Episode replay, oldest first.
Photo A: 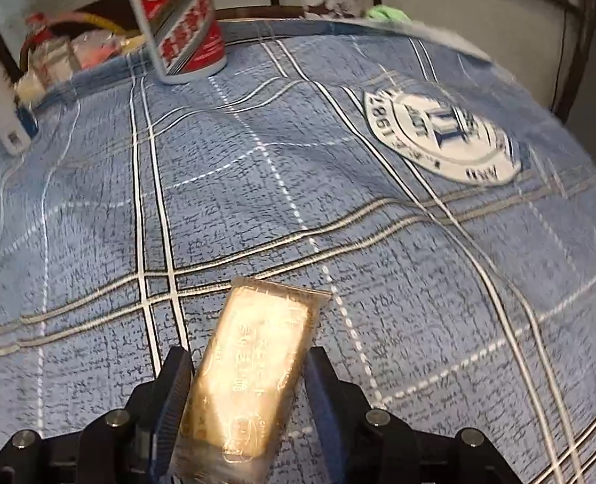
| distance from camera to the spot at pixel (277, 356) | 11.4 cm |
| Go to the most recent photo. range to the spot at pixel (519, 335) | 12.2 cm |
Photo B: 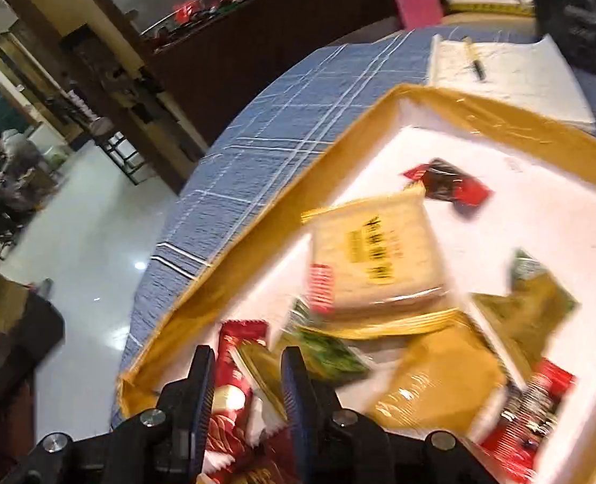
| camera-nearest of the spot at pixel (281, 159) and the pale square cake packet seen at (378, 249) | The pale square cake packet seen at (378, 249) |
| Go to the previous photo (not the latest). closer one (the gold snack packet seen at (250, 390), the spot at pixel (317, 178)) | The gold snack packet seen at (250, 390) |
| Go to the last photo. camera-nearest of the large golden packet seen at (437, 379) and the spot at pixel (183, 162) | The large golden packet seen at (437, 379) |
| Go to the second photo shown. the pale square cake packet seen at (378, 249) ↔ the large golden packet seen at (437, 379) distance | 6.9 cm |
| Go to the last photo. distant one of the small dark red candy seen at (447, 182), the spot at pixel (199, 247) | The spot at pixel (199, 247) |
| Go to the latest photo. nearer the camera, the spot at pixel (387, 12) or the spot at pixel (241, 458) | The spot at pixel (241, 458) |
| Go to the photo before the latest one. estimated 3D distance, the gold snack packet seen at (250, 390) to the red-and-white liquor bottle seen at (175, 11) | 29.3 cm |
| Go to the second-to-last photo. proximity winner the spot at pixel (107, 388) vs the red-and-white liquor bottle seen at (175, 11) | The spot at pixel (107, 388) |
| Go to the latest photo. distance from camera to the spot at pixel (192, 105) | 112.0 cm |
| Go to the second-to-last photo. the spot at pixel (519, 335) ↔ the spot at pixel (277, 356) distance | 11.1 cm |
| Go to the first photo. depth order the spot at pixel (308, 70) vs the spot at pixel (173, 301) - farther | The spot at pixel (308, 70) |
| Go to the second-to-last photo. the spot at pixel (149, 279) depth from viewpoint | 14.4 cm |
